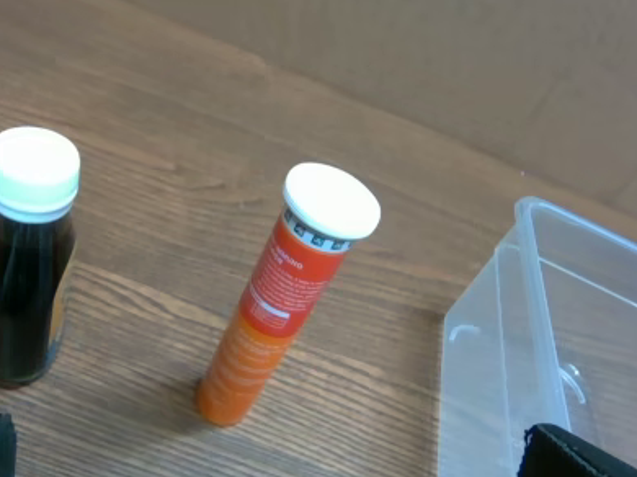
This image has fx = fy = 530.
A person facing toward the camera: which side of the white cap at <30, 156> is the orange tube on for them, right or left?
Left.

In the camera image, which way does the gripper travel when it goes straight from the orange tube over to the white cap at <30, 156>: left or right?
Left.

